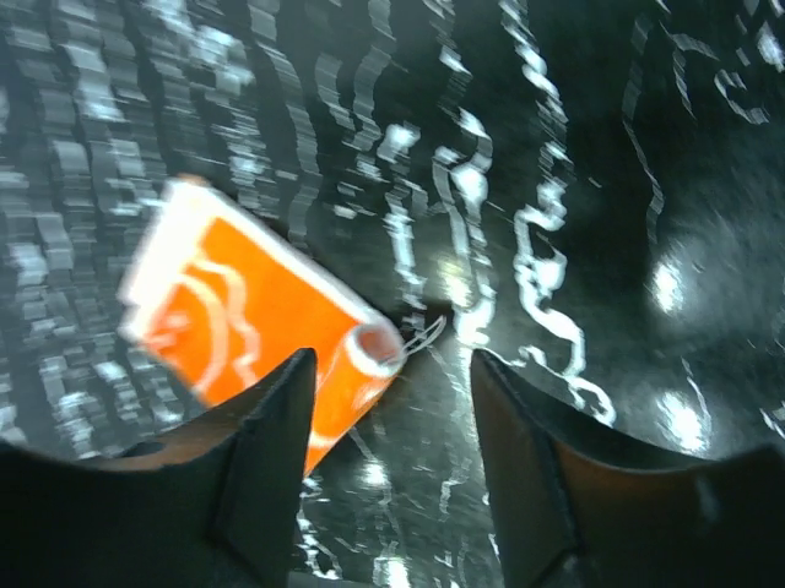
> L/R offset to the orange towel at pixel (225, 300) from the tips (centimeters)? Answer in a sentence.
The left/right displacement of the orange towel at pixel (225, 300) relative to the tool tip is 11 cm left.
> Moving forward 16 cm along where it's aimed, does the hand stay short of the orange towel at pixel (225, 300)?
No
